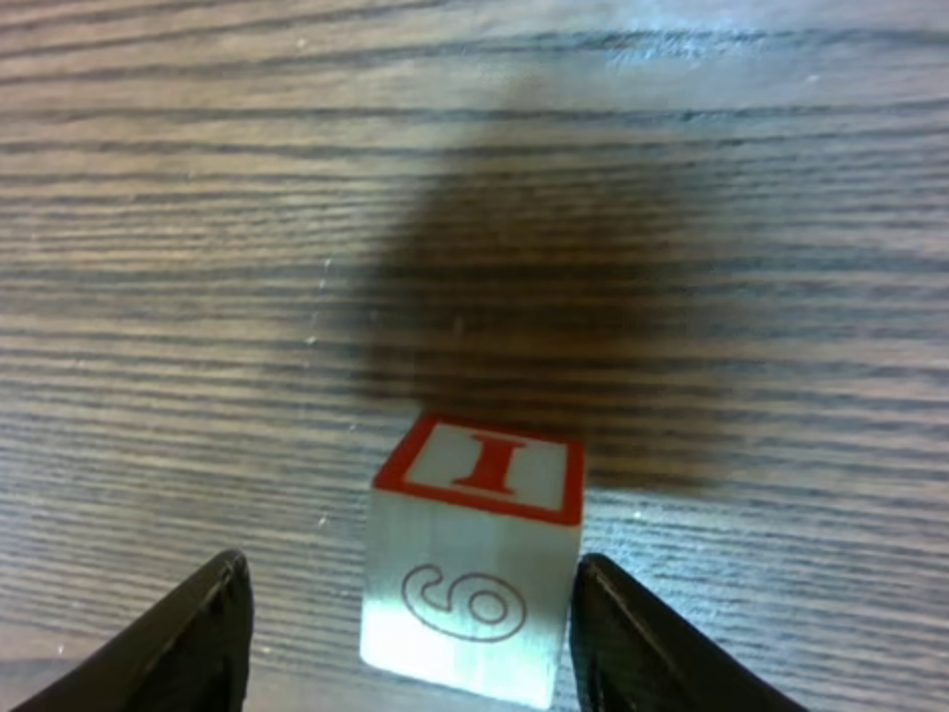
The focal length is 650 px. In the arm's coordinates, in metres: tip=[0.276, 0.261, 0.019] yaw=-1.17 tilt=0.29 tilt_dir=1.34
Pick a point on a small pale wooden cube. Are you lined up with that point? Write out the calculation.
Small pale wooden cube: pixel (478, 484)
Spot straight below the gripper: (406, 588)
Offset right in the picture ~ 0.009 m
Offset up in the picture ~ 0.014 m
Picture right, in the arm's axes = (cos(yaw), sin(yaw)) = (cos(-1.17), sin(-1.17)) = (0.390, -0.921)
Picture up, in the arm's axes = (-sin(yaw), cos(yaw)) = (0.921, 0.390)
Move = offset right * picture right + offset up * picture up = 0.009 * (0.390, -0.921) + 0.014 * (0.921, 0.390) = (0.016, -0.003) m
Target = tip + move = (0.276, 0.261) + (0.016, -0.003) = (0.292, 0.258) m
Length of the move = sqrt(0.016**2 + (-0.003)**2) = 0.016 m
Lined up (within 0.02 m)? 0.016 < 0.02, so yes
